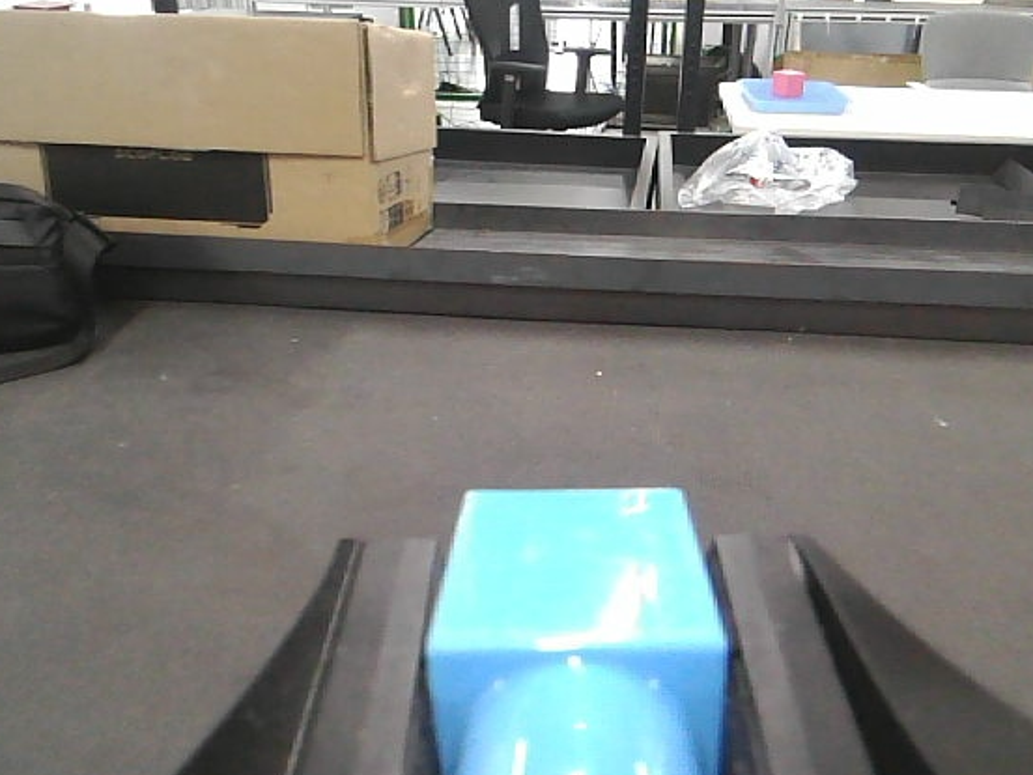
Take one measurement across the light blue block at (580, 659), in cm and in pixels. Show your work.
Real size ≈ 2.8 cm
Edge pixels: (426, 661), (725, 659)
Apparent size = √((725 − 426)² + (661 − 659)²) = 299 px
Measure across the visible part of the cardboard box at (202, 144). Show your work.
Real size ≈ 21.1 cm
Edge pixels: (200, 232), (207, 16)
Apparent size = √((207 − 200)² + (232 − 16)²) = 216 px
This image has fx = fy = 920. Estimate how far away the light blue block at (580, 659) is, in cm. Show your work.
Depth = focal length × real size / apparent size = 920 × 2.8 / 299 = 8.6 cm
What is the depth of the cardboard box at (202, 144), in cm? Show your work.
Depth = focal length × real size / apparent size = 920 × 21.1 / 216 = 89.9 cm
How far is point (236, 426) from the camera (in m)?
0.754
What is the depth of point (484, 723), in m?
0.083
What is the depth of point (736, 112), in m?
1.971
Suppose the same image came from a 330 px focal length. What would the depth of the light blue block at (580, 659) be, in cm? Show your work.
Depth = focal length × real size / apparent size = 330 × 2.8 / 299 = 3.1 cm
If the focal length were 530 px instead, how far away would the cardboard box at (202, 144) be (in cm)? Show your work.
Depth = focal length × real size / apparent size = 530 × 21.1 / 216 = 51.8 cm
